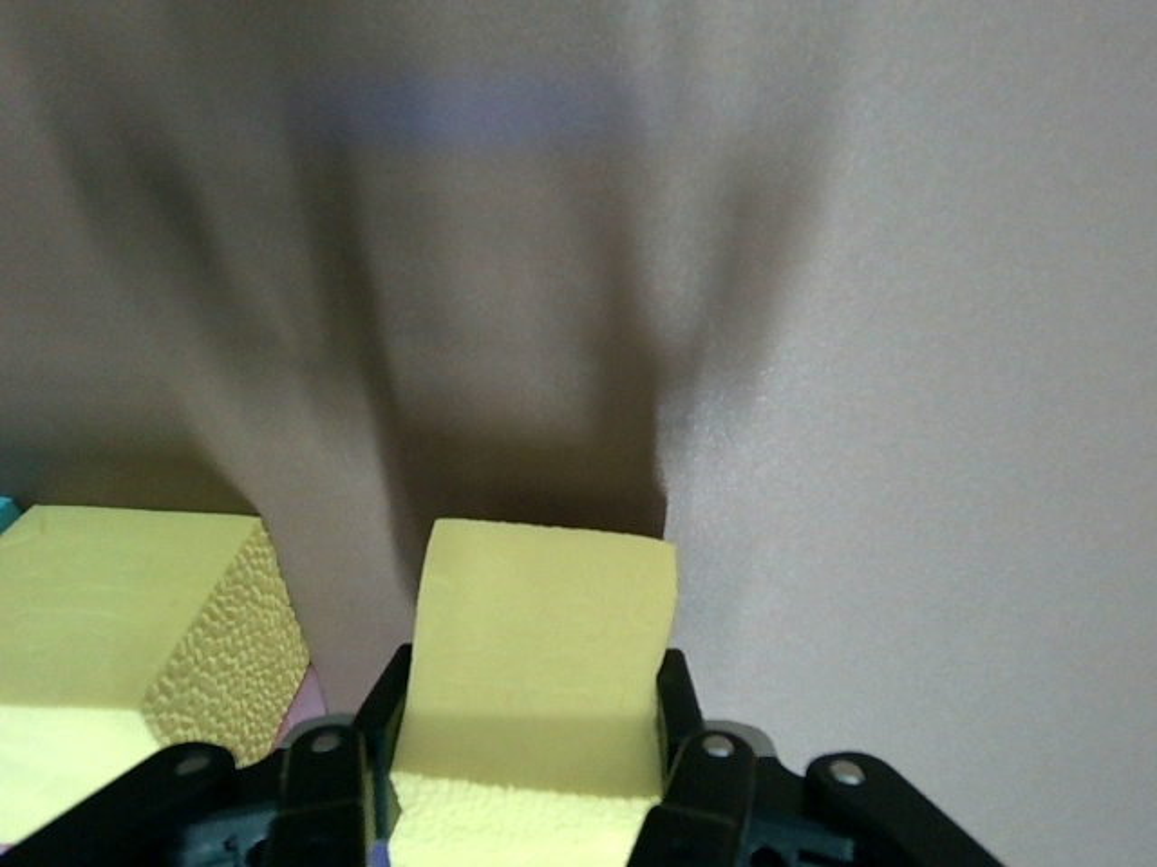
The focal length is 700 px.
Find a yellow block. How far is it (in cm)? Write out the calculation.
Pixel: (545, 622)
Endpoints: (409, 691), (654, 711)
Apparent size = sqrt((654 - 409)^2 + (711 - 691)^2) = 246 px
Real size: about 4.6 cm
Depth = focal length * real size / apparent size = 700 * 4.6 / 246 = 13.1 cm
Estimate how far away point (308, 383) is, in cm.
15.9
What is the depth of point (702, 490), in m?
0.17
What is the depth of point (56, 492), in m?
0.18
